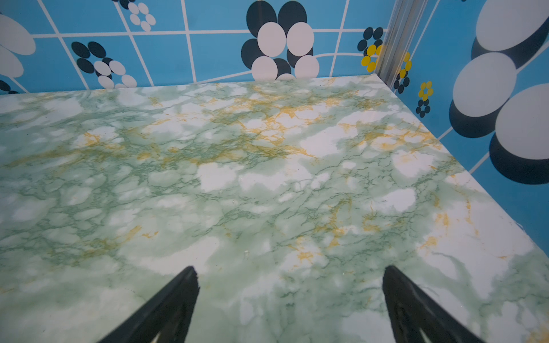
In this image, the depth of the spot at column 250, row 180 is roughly 22.3 cm.
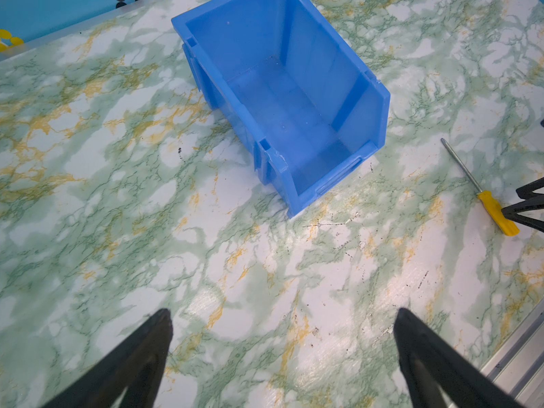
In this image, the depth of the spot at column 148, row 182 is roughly 31.6 cm.
